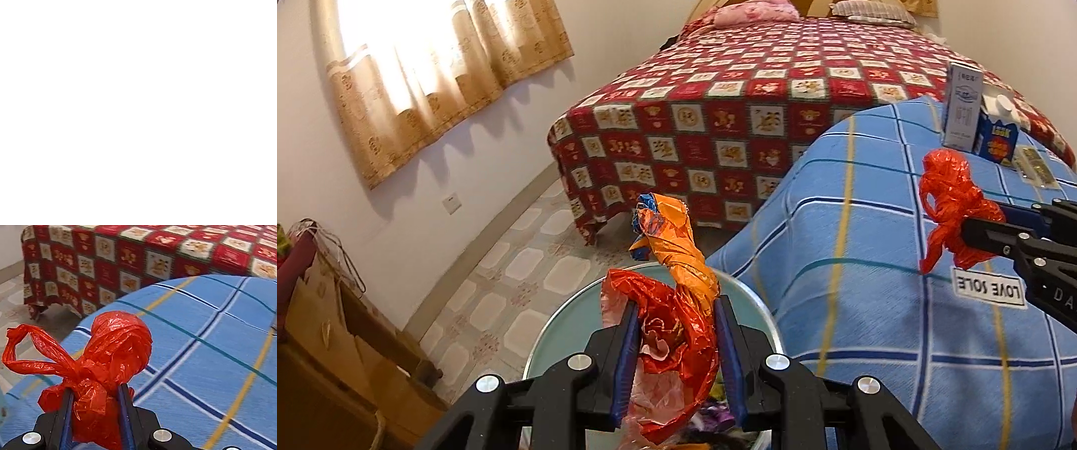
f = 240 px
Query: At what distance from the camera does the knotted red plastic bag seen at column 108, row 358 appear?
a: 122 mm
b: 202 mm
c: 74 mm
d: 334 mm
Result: a
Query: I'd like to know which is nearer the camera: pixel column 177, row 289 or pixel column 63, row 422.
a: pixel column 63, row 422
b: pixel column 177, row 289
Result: a
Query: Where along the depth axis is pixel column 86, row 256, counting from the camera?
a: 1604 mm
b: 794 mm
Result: b
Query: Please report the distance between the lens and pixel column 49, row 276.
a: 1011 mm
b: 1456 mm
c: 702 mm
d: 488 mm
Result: a
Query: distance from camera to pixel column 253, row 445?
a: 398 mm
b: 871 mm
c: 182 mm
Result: c
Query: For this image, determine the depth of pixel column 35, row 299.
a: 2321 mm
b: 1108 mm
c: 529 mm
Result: b
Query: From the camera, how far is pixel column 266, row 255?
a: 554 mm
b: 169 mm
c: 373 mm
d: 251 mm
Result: a
